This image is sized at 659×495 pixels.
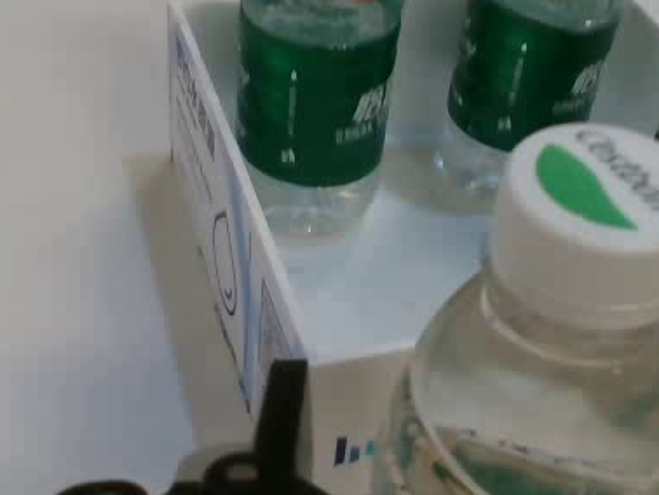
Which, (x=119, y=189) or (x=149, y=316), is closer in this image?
(x=149, y=316)

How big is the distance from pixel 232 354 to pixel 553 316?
23.1cm

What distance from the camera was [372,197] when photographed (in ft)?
1.45

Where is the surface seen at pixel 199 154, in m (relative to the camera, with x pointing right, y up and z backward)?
(-0.049, 0.035, -0.393)

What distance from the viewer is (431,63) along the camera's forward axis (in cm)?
46.4

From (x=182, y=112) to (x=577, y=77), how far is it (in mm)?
157

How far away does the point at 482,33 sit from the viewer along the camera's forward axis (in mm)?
404

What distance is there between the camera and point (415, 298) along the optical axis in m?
0.41

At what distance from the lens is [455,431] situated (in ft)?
0.60

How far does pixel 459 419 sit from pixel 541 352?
0.067 feet

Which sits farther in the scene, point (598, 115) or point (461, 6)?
point (598, 115)

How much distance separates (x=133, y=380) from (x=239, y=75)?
0.388 feet

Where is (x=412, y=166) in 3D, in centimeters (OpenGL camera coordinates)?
(3.7, 3.6, -46.9)

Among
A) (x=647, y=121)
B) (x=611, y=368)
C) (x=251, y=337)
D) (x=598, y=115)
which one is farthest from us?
(x=598, y=115)

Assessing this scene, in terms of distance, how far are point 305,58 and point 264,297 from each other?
0.312ft

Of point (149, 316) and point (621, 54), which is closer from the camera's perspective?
point (149, 316)

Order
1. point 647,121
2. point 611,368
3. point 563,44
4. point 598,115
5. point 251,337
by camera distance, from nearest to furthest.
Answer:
point 611,368, point 251,337, point 563,44, point 647,121, point 598,115

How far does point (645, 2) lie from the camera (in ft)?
1.43

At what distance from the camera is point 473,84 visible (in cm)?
41.9

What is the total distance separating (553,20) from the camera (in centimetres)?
38.4

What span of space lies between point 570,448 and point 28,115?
0.36 metres

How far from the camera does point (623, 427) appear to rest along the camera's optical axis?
6.92 inches

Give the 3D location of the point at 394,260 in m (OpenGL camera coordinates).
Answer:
(0.026, -0.005, -0.425)
